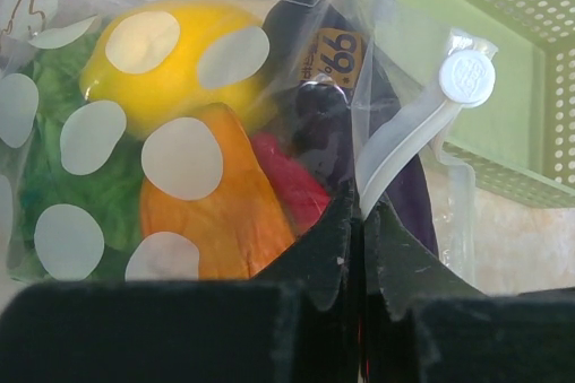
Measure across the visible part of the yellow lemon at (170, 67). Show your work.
Actual span ≈ 6.8 cm
Edges: (80, 78), (266, 56)
Apparent span = sqrt((266 - 80)^2 + (78 - 56)^2) = 187 px
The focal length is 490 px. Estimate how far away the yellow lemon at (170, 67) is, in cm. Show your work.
Depth = focal length * actual span / apparent span = 490 * 6.8 / 187 = 17.8 cm
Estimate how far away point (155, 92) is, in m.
0.17
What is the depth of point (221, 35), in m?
0.17
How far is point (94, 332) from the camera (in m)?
0.03
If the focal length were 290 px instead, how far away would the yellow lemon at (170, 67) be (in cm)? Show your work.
Depth = focal length * actual span / apparent span = 290 * 6.8 / 187 = 10.5 cm
